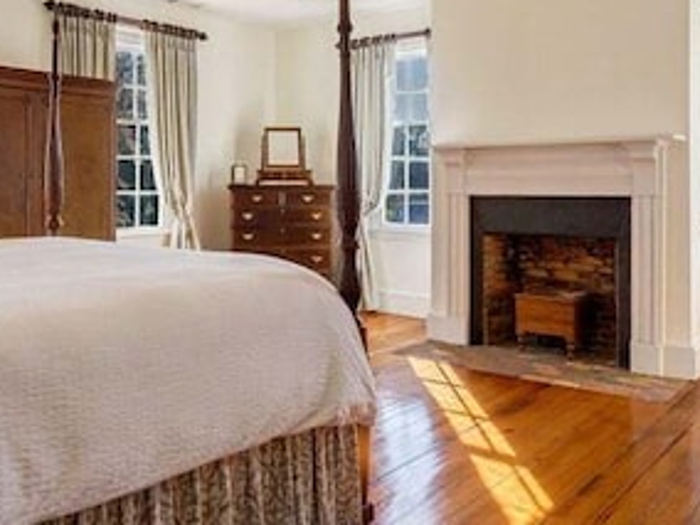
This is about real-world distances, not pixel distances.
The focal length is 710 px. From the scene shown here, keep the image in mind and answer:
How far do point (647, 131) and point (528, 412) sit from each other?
1.81m

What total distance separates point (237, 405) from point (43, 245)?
52.7 inches

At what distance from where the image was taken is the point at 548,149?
4513 millimetres

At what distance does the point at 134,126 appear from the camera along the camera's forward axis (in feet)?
17.8

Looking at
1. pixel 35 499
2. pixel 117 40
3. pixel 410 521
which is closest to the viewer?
pixel 35 499

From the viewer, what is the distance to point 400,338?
17.1 feet

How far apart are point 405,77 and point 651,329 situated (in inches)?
112

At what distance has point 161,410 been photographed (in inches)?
65.3

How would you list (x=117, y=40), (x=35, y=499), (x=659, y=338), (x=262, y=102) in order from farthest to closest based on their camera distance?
(x=262, y=102), (x=117, y=40), (x=659, y=338), (x=35, y=499)

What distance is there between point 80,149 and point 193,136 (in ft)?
4.52

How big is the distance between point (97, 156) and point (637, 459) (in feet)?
11.3

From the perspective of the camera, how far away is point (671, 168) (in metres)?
4.19

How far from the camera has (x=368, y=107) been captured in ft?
19.4

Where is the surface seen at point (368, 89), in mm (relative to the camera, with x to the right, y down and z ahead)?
(141, -1463, 5888)

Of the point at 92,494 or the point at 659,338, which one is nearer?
the point at 92,494

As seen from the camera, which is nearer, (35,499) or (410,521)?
(35,499)

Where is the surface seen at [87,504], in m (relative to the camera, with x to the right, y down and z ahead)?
(-0.56, 0.51, 1.54)

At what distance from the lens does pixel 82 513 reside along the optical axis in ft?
5.29

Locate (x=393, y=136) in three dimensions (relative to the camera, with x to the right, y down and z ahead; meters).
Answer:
(0.35, -1.08, 6.00)

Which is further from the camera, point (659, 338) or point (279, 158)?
point (279, 158)

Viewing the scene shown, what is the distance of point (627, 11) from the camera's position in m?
4.20

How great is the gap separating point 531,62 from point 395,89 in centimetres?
162

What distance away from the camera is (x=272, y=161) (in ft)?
19.8
